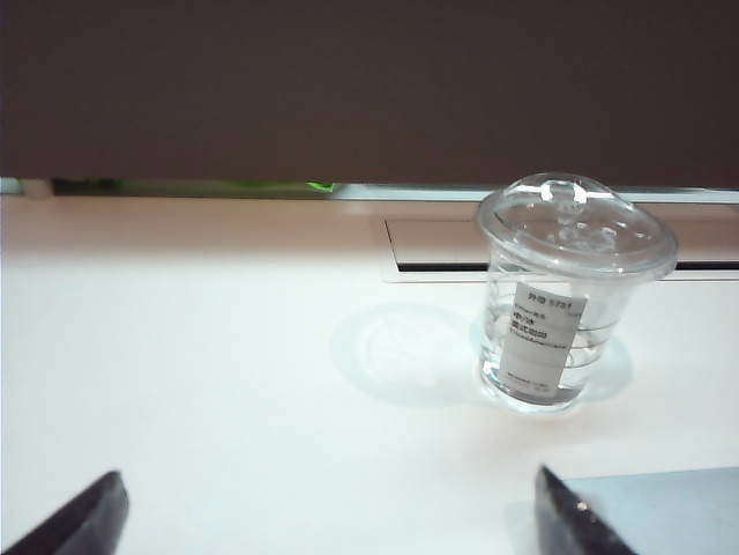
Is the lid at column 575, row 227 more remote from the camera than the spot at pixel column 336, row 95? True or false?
false
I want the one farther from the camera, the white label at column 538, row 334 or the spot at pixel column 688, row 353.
spot at pixel column 688, row 353
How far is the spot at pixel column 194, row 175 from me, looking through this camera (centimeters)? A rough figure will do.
48
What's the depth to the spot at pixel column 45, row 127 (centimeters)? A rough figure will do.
44
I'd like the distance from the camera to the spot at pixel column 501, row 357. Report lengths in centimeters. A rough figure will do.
28
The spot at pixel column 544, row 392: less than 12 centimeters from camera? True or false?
false
